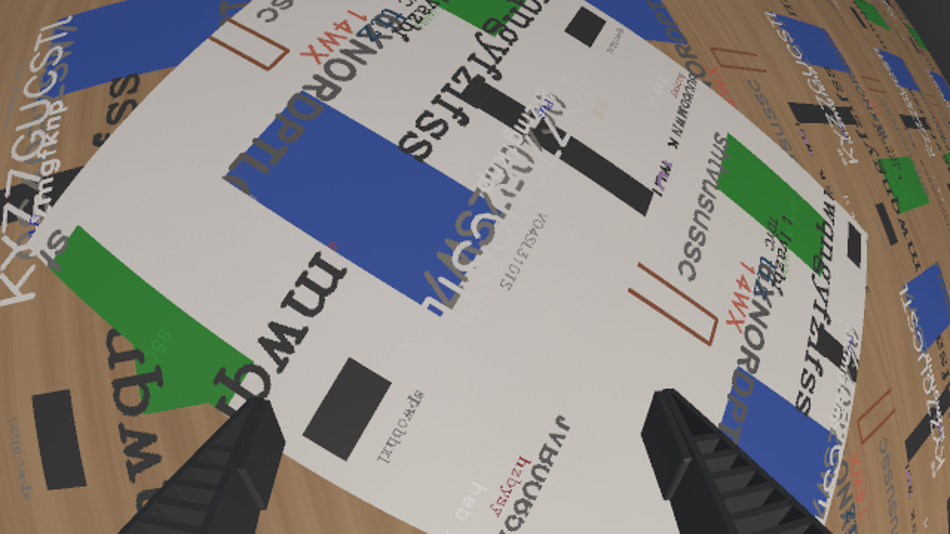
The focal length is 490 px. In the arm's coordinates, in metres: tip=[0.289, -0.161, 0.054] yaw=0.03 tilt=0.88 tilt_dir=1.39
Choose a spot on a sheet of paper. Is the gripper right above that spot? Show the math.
Sheet of paper: pixel (472, 258)
Going straight down, the gripper lands at: (442, 424)
Error right in the picture ≈ 0.009 m
Error up in the picture ≈ 0.047 m
Picture right, in the arm's axes = (cos(yaw), sin(yaw)) = (cos(0.03), sin(0.03)) = (1.000, 0.030)
Picture up, in the arm's axes = (-sin(yaw), cos(yaw)) = (-0.030, 1.000)
Move = error right × picture right + error up × picture up = 0.009 × (1.000, 0.030) + 0.047 × (-0.030, 1.000) = (0.008, 0.047) m
Target = tip + move = (0.289, -0.161) + (0.008, 0.047) = (0.297, -0.114) m
Distance to move = √(0.008² + 0.047²) = 0.048 m
Lined up (within 0.02 m)? 0.048 ≥ 0.02, so no
